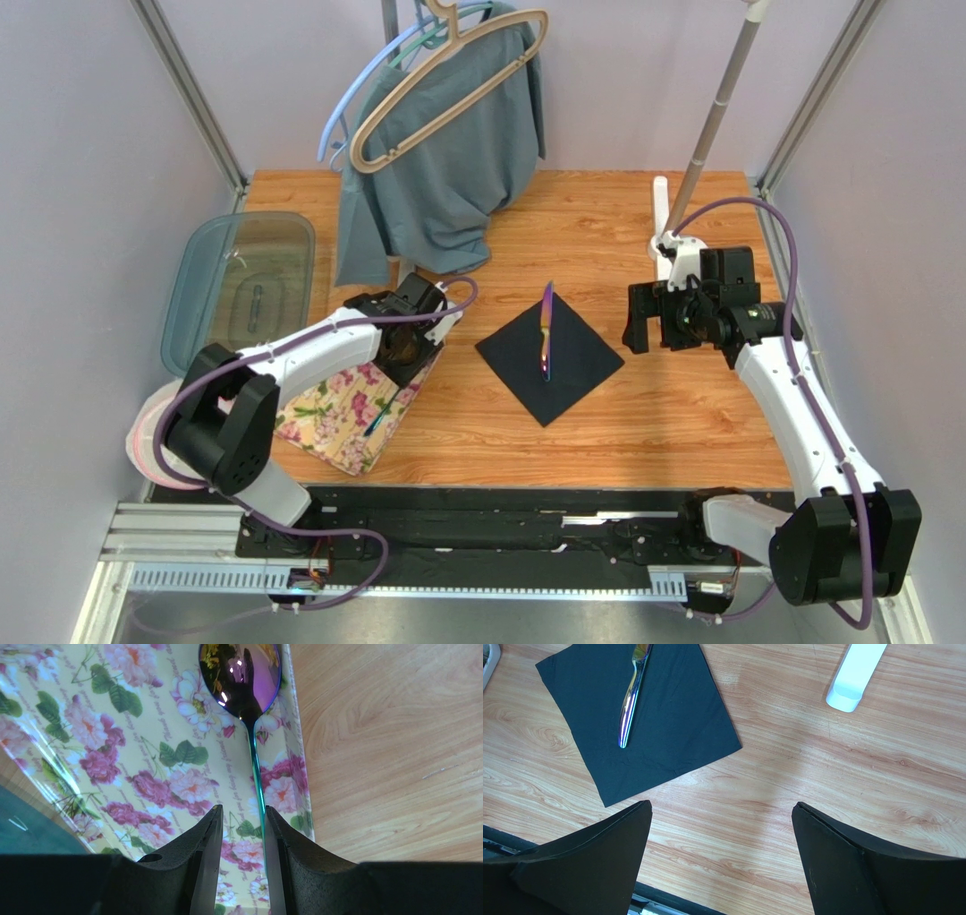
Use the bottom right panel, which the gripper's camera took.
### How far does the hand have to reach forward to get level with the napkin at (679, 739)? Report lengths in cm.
around 14.1 cm

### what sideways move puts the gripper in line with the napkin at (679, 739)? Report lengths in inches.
left 2.0 in

